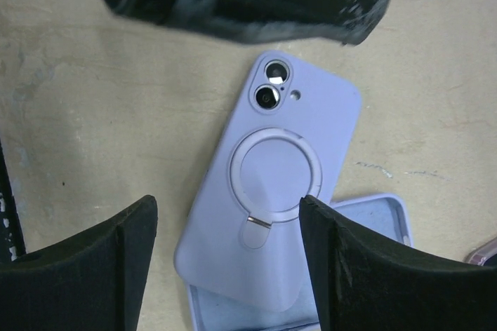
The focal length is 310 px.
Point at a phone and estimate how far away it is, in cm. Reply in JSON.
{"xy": [284, 142], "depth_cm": 18.4}
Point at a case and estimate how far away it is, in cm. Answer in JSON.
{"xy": [220, 315], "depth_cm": 19.5}
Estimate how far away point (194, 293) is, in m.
0.192
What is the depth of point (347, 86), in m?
0.194
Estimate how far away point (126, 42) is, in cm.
19.3
